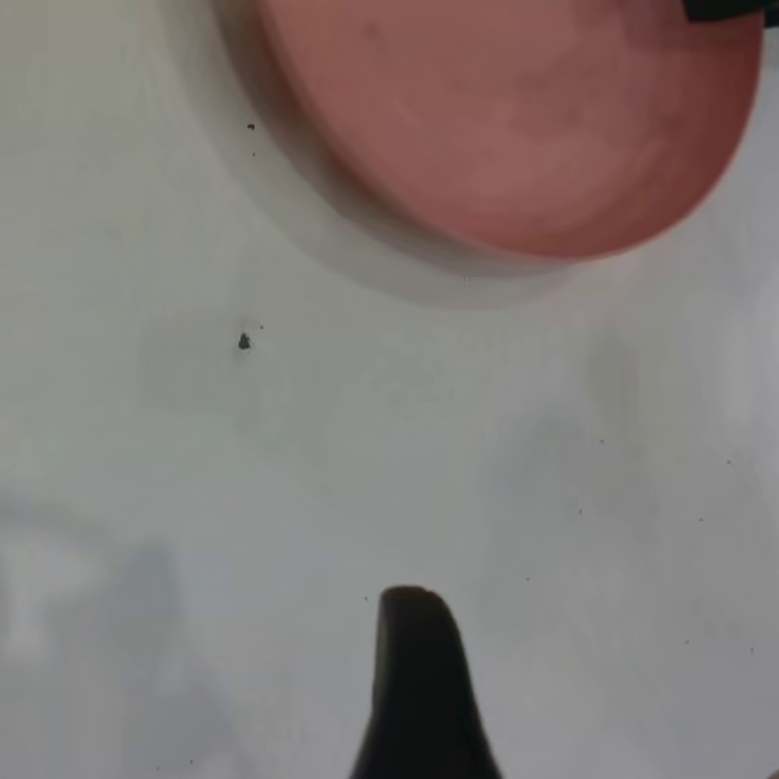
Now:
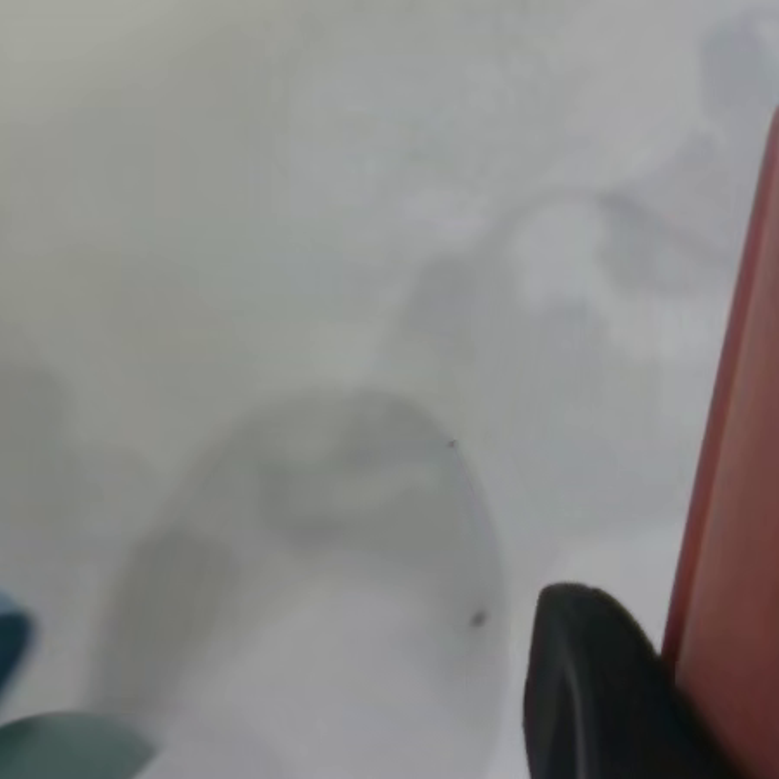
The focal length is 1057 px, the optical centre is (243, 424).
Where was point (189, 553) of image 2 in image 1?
out of view
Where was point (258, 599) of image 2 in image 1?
out of view
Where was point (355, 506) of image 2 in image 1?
[127, 183]
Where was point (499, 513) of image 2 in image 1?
[302, 219]
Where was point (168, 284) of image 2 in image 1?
out of view
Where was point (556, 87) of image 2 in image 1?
out of view
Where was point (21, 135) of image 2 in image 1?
out of view
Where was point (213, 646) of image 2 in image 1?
out of view
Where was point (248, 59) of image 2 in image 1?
out of view
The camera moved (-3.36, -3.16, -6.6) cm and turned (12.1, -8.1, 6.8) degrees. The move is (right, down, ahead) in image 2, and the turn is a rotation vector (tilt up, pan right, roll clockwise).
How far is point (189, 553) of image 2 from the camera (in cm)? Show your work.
Same point in image 1: out of view, so can't triangulate
Estimated depth ~ 35.9 cm
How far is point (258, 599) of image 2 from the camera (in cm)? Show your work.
Same point in image 1: out of view, so can't triangulate
Estimated depth ~ 36.1 cm
